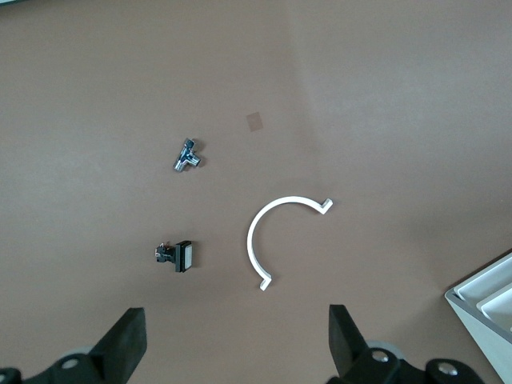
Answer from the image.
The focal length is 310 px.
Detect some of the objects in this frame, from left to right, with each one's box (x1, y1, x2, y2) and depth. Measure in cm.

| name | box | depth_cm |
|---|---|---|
| white curved plastic handle | [247, 196, 333, 290] | 53.7 |
| white plastic tray | [454, 253, 512, 308] | 53.2 |

